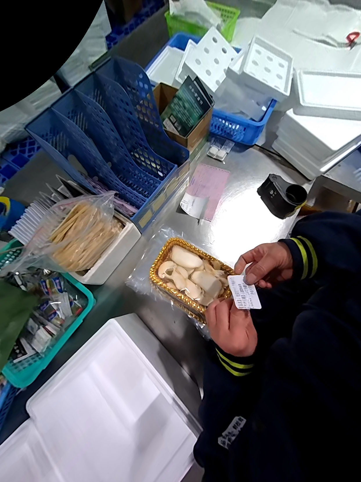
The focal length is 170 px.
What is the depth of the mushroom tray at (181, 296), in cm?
40.3
